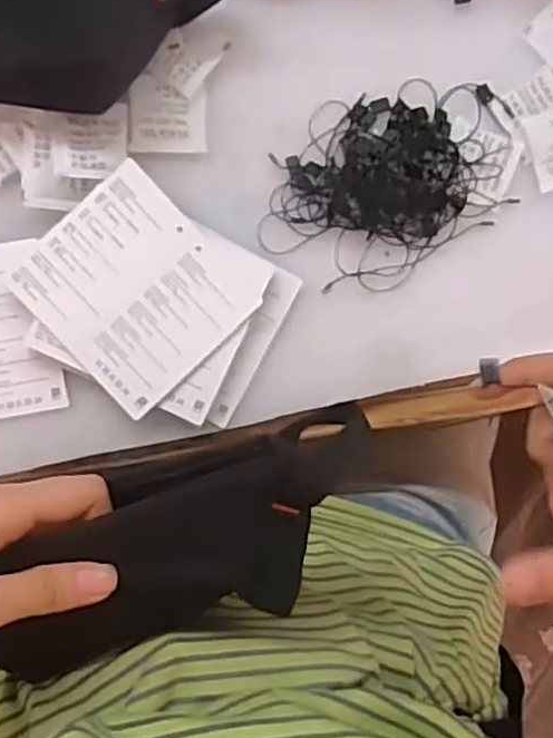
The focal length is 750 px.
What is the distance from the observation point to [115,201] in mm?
384

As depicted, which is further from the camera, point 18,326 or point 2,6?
point 18,326

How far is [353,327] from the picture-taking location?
1.348 ft

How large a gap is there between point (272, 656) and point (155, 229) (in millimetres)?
215

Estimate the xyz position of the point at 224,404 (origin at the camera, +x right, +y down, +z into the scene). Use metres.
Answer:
(-0.028, 0.019, 0.399)

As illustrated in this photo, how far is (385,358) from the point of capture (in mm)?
417

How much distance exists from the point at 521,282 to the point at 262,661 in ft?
0.83

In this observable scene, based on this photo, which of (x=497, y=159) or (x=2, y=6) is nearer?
(x=2, y=6)

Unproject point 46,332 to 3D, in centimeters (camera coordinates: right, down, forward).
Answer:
(-11.7, -1.8, 38.2)

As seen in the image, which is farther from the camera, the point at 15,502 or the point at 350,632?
the point at 350,632

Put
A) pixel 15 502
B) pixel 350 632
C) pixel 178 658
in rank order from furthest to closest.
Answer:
pixel 350 632
pixel 178 658
pixel 15 502

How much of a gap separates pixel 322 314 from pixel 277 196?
0.223 ft

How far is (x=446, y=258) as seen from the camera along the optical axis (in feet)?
1.38

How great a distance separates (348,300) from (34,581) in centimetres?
21.5

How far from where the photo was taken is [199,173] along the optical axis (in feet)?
1.32

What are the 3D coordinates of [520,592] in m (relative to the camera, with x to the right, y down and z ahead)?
(0.087, 0.081, 0.270)

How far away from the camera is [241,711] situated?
30.8cm

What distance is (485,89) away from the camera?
1.376ft

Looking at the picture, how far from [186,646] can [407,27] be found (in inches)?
13.38

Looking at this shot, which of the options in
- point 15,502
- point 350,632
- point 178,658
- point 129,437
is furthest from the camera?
point 129,437

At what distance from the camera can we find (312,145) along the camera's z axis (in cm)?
40.9

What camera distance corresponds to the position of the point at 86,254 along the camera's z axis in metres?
0.38

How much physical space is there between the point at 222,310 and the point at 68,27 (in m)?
0.15
